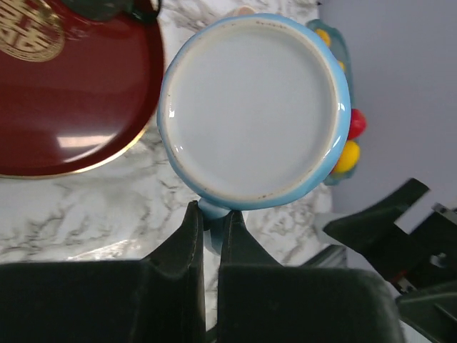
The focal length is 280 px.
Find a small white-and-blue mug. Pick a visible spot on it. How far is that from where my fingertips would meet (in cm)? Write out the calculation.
Where the fingertips would meet: pixel (218, 210), depth ≈ 14.9 cm
Small white-and-blue mug: pixel (254, 108), depth ≈ 11.2 cm
Ahead = object depth - fingertip depth = 11.2 - 14.9 = -3.7 cm
Right of the fingertips ≈ 1.6 cm
Down from the fingertips ≈ -4.5 cm
Distance = sqrt(ahead^2 + right^2 + down^2) = sqrt((-3.7)^2 + 1.6^2 + (-4.5)^2) = 6.0 cm
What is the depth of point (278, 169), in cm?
11.1
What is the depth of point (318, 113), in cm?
10.7
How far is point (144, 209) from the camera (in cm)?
36.7
